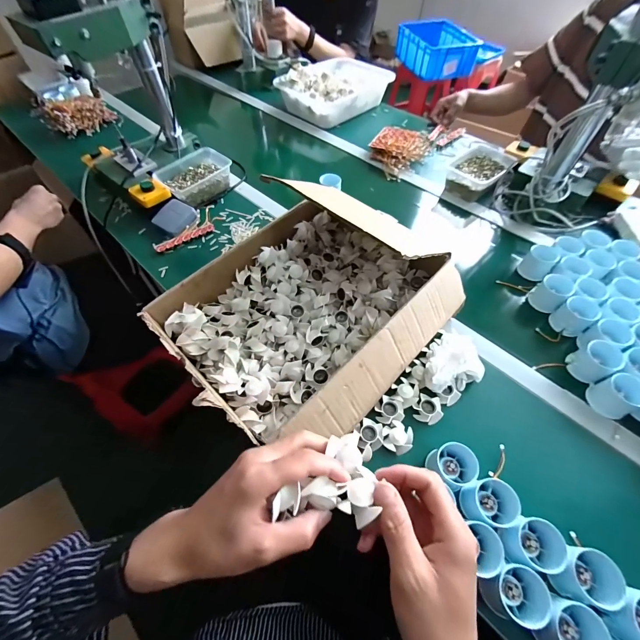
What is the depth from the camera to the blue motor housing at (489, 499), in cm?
39.1
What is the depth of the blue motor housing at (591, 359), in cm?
49.9
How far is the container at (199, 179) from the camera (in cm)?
78.0
